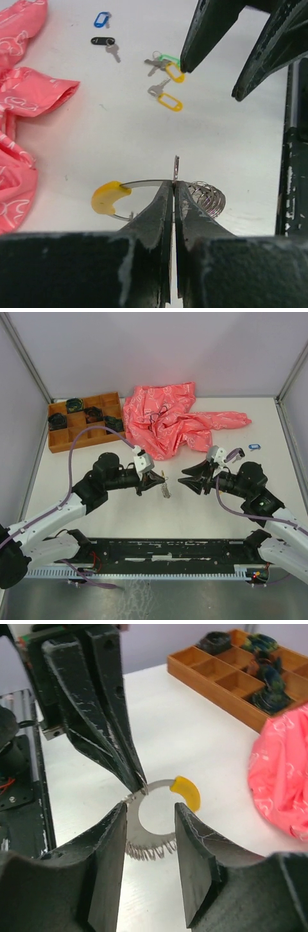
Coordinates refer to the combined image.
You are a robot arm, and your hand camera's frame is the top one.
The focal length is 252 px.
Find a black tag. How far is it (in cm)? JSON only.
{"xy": [103, 42], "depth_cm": 49.9}
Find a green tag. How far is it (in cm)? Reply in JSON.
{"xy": [169, 59], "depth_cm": 48.4}
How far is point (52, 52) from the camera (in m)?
0.483
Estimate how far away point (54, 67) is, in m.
0.465
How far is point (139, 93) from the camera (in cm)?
44.4
